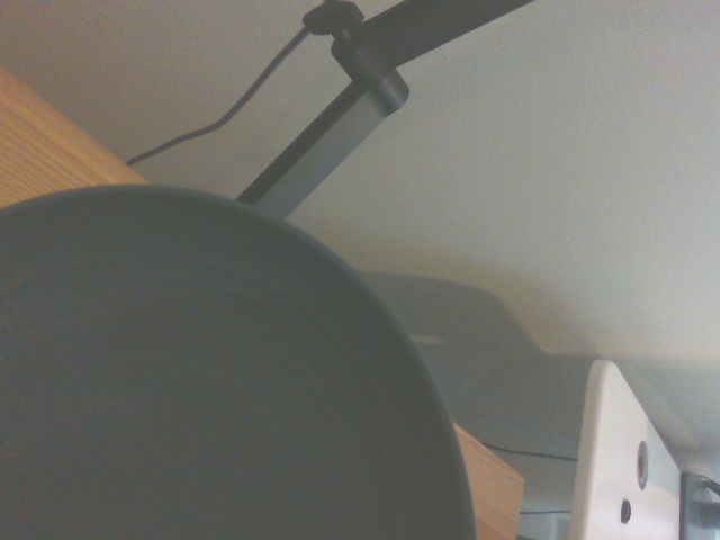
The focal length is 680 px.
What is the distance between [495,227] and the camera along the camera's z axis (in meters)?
0.80

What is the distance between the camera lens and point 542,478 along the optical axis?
165.4cm

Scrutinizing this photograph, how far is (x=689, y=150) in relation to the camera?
2.028ft

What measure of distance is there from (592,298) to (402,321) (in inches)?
12.64

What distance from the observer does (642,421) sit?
3.169 feet

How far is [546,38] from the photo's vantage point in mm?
552

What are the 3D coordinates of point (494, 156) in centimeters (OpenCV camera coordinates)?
(14.0, -12.3, 69.3)

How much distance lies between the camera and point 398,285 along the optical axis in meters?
1.00

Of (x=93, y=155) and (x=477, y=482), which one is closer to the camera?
(x=93, y=155)

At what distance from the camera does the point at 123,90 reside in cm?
75.8

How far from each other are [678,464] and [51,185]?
4.456 feet

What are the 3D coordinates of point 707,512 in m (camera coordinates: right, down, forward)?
(0.638, 0.428, 1.249)

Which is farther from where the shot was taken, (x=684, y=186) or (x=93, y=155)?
(x=684, y=186)

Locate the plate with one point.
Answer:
(204, 384)

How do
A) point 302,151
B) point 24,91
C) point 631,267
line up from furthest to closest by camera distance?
point 631,267 > point 302,151 > point 24,91

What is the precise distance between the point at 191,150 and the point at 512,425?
0.91 m

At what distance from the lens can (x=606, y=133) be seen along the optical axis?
0.62 meters

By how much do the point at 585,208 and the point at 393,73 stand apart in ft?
1.29
